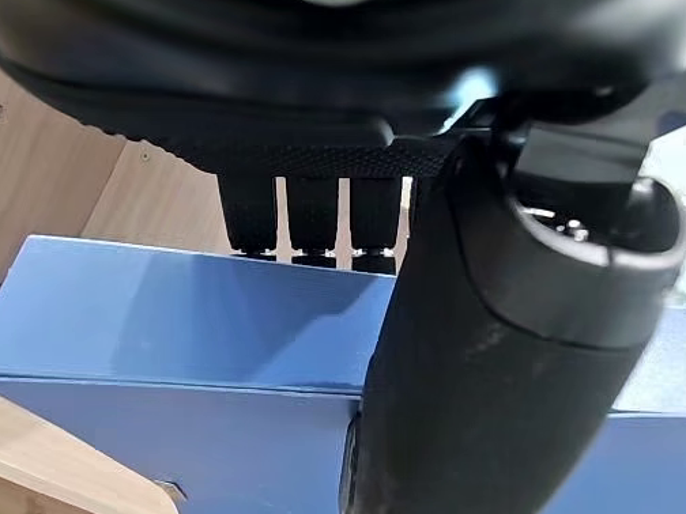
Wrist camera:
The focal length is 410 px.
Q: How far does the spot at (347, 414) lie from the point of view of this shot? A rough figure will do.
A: From the lens, the spot at (347, 414) is about 107 millimeters away.
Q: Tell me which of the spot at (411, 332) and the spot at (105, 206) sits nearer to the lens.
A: Looking at the spot at (411, 332) and the spot at (105, 206), the camera sits closer to the spot at (411, 332).
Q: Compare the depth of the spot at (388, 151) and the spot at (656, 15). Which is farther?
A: Between the spot at (388, 151) and the spot at (656, 15), the greater distance from the camera belongs to the spot at (388, 151).
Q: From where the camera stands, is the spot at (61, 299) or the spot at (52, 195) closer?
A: Of the spot at (61, 299) and the spot at (52, 195), the lower depth value goes to the spot at (61, 299).
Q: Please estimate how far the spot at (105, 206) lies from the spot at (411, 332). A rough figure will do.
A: The real-world distance between the spot at (105, 206) and the spot at (411, 332) is approximately 605 millimeters.
